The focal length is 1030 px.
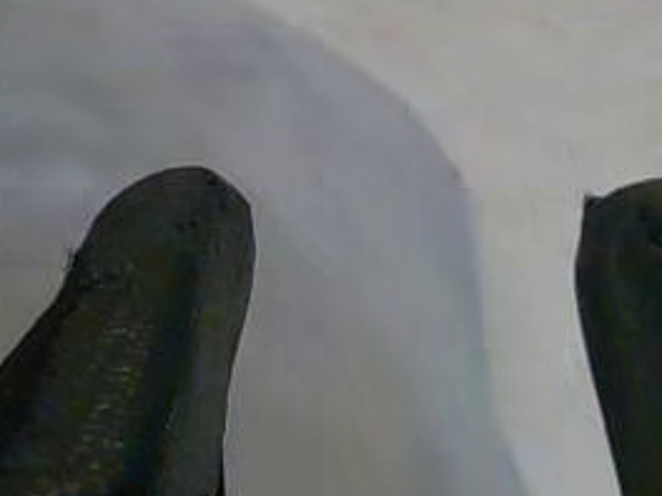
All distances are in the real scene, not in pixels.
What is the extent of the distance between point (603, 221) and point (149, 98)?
0.230 m

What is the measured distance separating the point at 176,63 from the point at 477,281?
0.214 meters

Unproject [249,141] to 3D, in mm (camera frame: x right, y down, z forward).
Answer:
(-25, -33, 311)

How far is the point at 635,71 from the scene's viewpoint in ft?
2.229

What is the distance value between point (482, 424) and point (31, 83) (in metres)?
0.162

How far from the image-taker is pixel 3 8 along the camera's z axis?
352 millimetres

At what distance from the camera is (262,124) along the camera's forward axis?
32.5cm

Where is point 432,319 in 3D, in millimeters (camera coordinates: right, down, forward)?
(29, 20, 301)

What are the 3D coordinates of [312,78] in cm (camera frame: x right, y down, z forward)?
(-0.7, -6.3, 37.7)

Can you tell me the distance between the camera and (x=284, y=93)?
0.350 metres

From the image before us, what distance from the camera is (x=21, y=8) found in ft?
1.145

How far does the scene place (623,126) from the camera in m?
0.617

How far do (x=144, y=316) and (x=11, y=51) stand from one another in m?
0.263

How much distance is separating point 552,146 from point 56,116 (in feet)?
1.245

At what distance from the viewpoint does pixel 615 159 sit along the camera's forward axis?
1.919ft

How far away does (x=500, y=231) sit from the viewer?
1.743ft

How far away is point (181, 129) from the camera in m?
0.300
